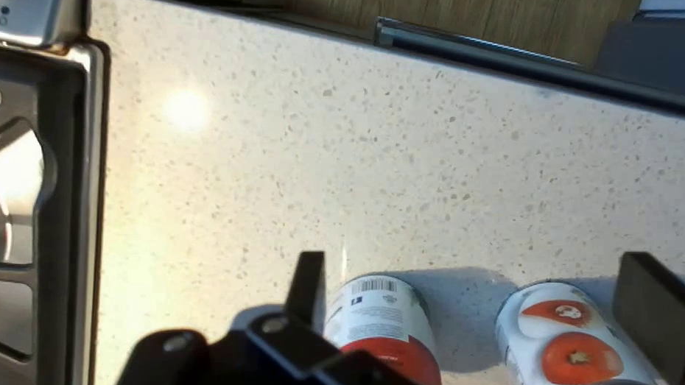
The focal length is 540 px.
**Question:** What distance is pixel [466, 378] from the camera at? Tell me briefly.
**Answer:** Roughly 0.390 metres.

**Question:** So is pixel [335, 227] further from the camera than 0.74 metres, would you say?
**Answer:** no

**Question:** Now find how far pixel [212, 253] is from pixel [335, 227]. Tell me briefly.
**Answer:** Close to 0.085 metres.

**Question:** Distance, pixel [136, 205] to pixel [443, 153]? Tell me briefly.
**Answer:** They're about 0.201 metres apart.

